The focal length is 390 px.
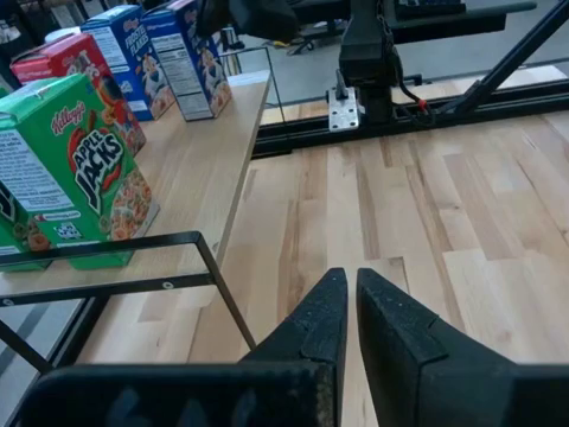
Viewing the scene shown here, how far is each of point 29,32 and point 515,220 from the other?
168.64 inches

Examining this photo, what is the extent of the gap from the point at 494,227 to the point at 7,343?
49.6 centimetres

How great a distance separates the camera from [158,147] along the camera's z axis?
445mm

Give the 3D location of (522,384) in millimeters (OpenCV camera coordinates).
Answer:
(22, 16, 33)

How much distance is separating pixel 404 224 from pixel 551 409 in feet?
1.481

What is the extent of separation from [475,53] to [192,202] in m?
3.144

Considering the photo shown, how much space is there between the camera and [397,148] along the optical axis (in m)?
0.601

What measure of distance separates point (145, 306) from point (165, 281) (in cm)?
21.3

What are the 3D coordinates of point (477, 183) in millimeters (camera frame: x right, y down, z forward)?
(259, -41, 495)

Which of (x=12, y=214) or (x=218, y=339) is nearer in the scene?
(x=12, y=214)

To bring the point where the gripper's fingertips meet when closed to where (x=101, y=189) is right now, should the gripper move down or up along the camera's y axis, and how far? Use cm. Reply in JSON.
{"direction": "up", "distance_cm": 3.7}

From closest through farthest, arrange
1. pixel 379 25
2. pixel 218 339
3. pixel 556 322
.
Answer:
pixel 556 322 < pixel 218 339 < pixel 379 25

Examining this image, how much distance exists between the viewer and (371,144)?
627 mm

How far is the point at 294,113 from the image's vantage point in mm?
762

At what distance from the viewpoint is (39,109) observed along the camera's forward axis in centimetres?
23.5

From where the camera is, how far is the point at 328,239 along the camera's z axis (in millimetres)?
480

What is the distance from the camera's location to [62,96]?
0.252 meters

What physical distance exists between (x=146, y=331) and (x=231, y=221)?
20.2cm

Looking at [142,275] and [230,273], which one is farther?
[230,273]

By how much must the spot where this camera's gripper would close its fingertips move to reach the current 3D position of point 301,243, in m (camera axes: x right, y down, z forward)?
(0.003, 0.018, 0.376)

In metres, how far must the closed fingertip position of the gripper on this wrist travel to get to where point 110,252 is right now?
0.204

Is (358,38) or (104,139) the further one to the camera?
(358,38)

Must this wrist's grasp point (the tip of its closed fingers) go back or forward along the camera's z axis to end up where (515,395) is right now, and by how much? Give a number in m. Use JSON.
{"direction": "back", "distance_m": 0.074}

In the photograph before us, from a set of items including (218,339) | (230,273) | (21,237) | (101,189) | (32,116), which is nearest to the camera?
(32,116)

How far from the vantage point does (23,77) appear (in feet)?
1.155

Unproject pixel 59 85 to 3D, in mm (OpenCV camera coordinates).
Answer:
(-143, -82, 257)

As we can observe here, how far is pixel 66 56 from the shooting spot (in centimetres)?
36.0
